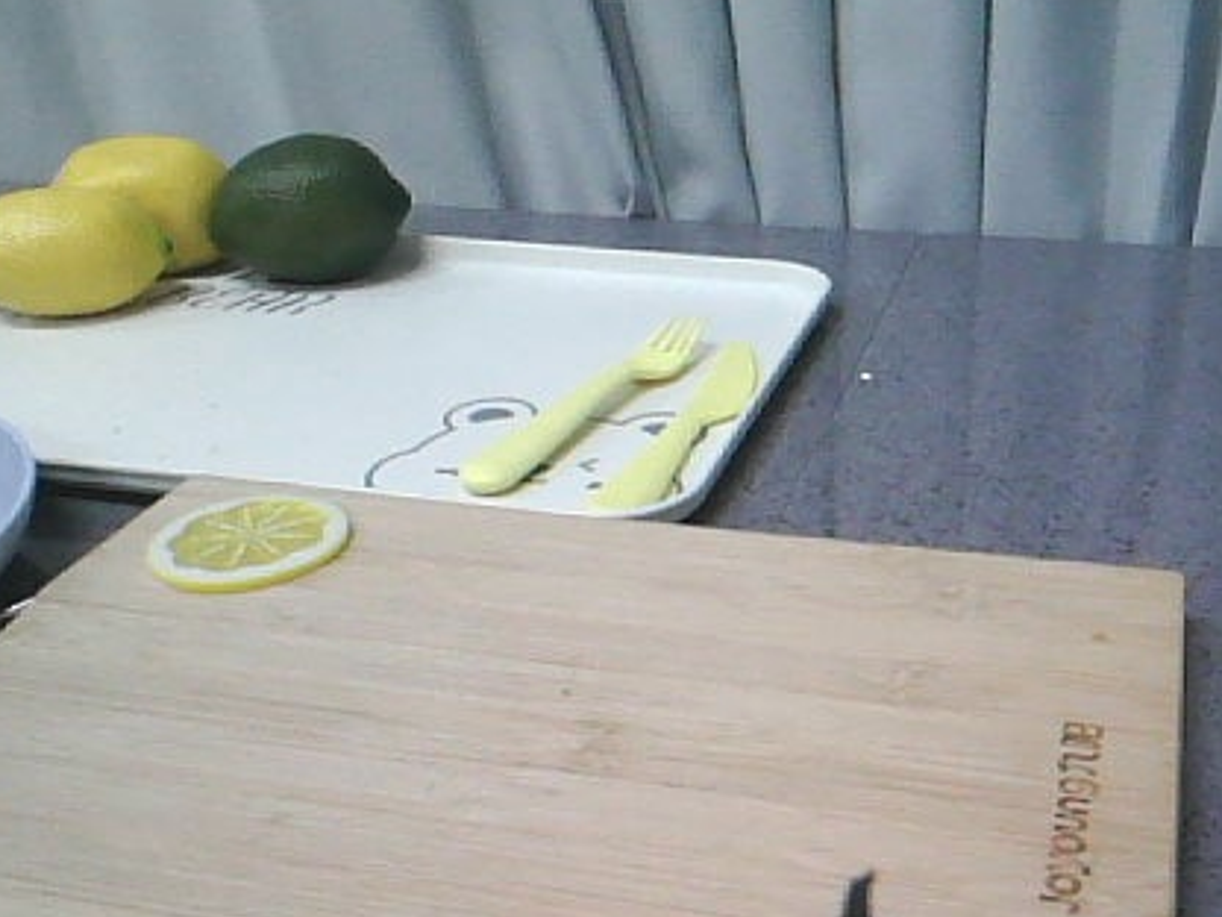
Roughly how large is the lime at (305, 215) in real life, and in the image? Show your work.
Physical size ~ 7.1 cm
Edge pixels: (274, 279), (344, 139)
Apparent size = sqrt((344 - 274)**2 + (279 - 139)**2) = 157 px
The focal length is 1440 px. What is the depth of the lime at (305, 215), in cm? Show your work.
Distance from the camera = focal length * physical size / apparent size = 1440 * 7.1 / 157 = 65.1 cm
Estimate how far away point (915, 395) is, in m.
0.59
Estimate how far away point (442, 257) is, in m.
0.72
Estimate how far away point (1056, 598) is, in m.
0.42
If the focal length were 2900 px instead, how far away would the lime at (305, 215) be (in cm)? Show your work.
Distance from the camera = focal length * physical size / apparent size = 2900 * 7.1 / 157 = 131.1 cm
